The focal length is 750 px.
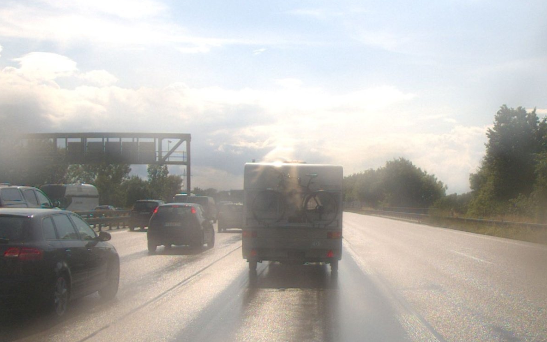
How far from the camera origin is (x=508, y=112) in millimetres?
55746

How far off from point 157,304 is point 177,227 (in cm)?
1118

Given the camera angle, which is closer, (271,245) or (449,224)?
(271,245)

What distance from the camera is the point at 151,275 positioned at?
53.5 feet

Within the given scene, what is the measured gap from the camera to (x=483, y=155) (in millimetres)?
56757

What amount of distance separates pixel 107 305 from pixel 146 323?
176cm

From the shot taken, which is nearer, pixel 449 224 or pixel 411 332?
pixel 411 332

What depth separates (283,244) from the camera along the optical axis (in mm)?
15661

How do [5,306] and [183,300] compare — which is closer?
[5,306]

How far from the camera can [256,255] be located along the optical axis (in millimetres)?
15755

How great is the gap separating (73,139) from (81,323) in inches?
2680

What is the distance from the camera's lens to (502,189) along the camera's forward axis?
178 ft

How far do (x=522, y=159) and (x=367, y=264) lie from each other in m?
37.0

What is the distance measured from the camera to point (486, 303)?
11.7 m

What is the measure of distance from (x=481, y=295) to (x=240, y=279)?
5.30m

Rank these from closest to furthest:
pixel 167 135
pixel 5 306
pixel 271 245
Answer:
pixel 5 306
pixel 271 245
pixel 167 135

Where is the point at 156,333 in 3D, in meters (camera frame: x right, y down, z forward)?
(-1.37, 1.84, 8.87)

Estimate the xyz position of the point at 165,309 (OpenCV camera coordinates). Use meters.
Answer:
(-1.54, 1.89, 10.73)

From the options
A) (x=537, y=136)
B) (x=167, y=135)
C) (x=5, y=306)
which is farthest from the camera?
(x=167, y=135)

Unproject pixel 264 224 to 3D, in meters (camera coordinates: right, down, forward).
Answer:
(-0.18, 1.03, 15.22)

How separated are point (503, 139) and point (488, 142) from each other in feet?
4.00

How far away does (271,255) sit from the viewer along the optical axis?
51.7 feet

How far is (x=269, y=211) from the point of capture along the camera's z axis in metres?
15.7
